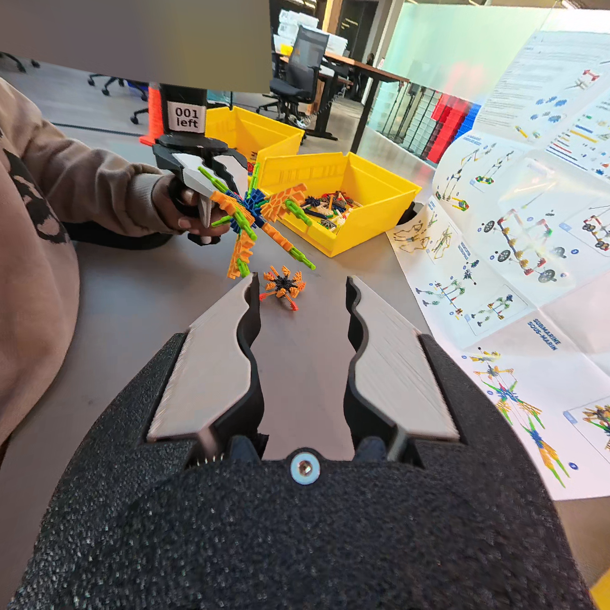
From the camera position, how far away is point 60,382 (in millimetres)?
235

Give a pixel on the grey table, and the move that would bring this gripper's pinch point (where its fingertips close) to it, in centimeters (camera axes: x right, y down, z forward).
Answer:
(138,297), offset (-20.9, 0.5, 16.9)

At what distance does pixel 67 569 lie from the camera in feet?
0.14

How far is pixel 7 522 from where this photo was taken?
17.0cm

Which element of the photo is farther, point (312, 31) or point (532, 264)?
point (312, 31)

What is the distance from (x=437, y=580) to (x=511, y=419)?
34.0 cm

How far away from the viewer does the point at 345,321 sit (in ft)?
1.23

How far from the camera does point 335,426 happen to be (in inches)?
10.40

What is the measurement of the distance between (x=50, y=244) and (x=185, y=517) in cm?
37.3

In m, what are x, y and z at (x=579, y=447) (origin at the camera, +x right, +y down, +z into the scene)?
(0.275, 0.143, 0.257)

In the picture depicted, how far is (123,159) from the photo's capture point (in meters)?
0.37

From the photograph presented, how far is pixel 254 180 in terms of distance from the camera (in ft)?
0.69

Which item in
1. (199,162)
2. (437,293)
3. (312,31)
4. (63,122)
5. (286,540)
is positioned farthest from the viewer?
(312,31)

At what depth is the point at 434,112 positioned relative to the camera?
441.5 centimetres

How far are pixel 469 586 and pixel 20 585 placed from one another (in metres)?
0.26

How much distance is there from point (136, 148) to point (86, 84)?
13.326ft

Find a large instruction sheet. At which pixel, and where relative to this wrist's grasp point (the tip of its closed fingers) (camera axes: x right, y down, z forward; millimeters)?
[515, 264], offset (294, -43, 205)

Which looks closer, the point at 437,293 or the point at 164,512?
the point at 164,512

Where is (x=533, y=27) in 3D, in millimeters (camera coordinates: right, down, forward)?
(2691, -3267, 3017)
